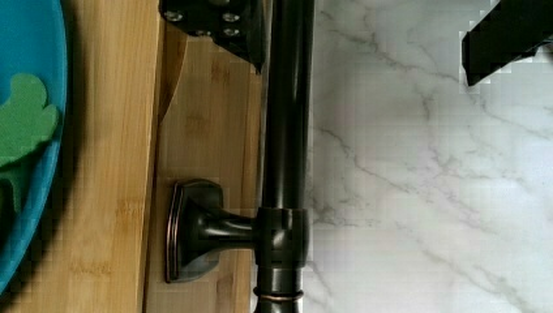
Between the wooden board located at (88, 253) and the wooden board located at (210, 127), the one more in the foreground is the wooden board located at (88, 253).
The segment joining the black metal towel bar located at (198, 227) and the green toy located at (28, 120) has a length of 8.6 centimeters.
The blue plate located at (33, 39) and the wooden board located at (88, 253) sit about 10.2 centimeters from each other.
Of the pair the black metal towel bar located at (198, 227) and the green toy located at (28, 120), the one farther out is the black metal towel bar.
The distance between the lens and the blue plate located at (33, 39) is 18.7 centimeters.
